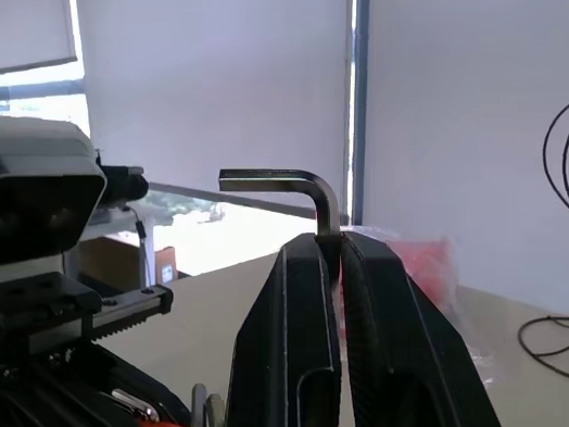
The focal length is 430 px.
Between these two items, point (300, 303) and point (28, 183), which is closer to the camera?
point (300, 303)

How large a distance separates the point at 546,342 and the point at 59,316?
21.93 inches

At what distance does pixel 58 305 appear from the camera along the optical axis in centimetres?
13.5

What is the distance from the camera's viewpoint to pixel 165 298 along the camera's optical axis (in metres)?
0.184

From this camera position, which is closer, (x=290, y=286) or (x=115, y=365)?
(x=290, y=286)

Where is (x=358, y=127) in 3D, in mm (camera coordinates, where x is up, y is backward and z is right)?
(196, -995, 169)

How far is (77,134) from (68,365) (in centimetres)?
7.9

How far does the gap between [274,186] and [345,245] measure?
24 millimetres

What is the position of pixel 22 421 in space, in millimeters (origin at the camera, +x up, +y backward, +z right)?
(-58, -114, -73)

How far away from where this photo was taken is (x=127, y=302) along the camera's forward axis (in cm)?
17.1

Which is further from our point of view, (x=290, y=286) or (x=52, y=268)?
(x=52, y=268)

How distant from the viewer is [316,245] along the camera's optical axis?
0.089 metres

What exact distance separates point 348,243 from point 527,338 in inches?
21.36

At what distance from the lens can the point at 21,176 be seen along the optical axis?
117mm

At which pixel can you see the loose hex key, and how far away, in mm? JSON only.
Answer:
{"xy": [289, 180], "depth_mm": 103}

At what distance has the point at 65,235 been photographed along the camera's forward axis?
14.2 cm

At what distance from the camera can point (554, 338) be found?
0.529 metres

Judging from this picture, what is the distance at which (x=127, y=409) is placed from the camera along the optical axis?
0.123 m
